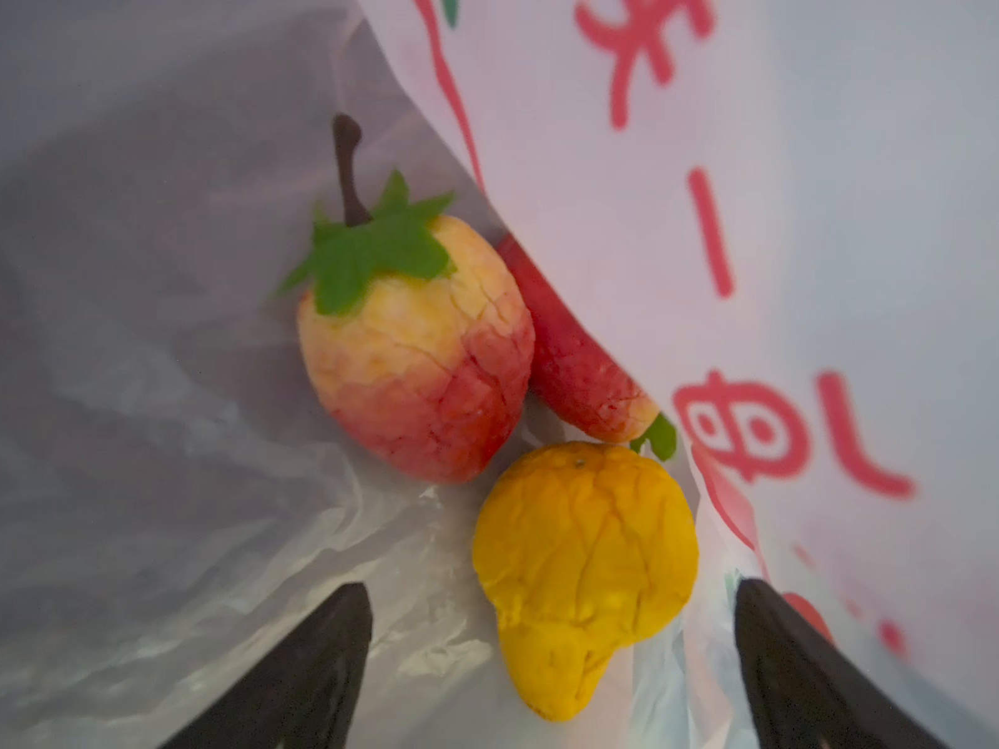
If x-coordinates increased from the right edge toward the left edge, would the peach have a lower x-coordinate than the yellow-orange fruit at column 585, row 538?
No.
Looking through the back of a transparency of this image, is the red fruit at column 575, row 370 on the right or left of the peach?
Left.
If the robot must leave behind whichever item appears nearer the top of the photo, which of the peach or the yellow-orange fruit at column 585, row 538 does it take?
The yellow-orange fruit.
